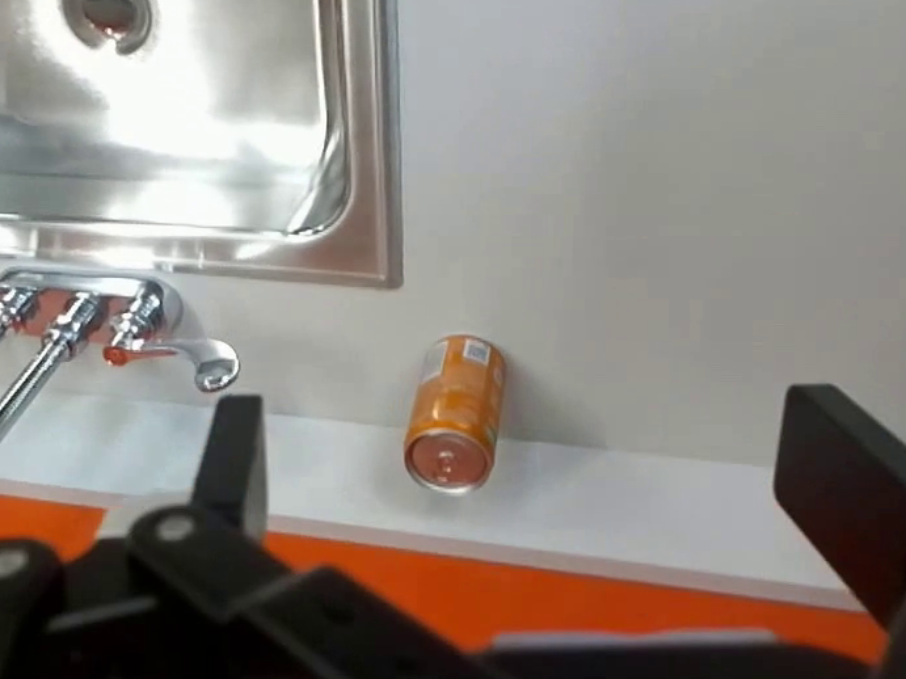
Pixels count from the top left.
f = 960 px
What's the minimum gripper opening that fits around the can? 5.5 cm
